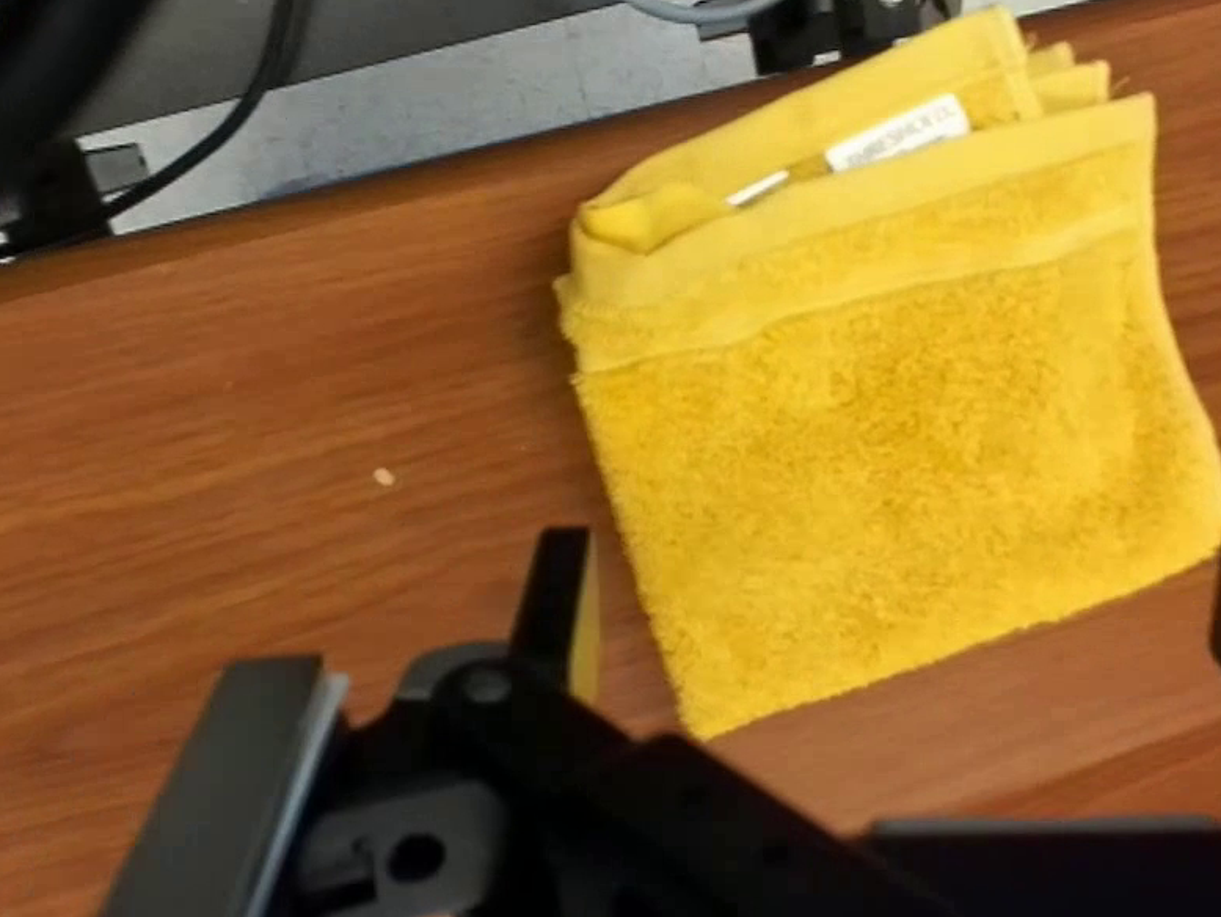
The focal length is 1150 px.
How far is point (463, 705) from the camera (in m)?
0.110
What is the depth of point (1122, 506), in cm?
36.1
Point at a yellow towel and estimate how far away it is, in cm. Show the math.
Pixel: (907, 448)
Endpoints: (595, 457), (1160, 272)
Apparent size = sqrt((1160 - 595)**2 + (457 - 272)**2) = 595 px
True size ~ 18.3 cm
Distance = focal length * true size / apparent size = 1150 * 18.3 / 595 = 35.4 cm
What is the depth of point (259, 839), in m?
0.091
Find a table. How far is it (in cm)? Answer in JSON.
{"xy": [118, 526], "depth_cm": 31.8}
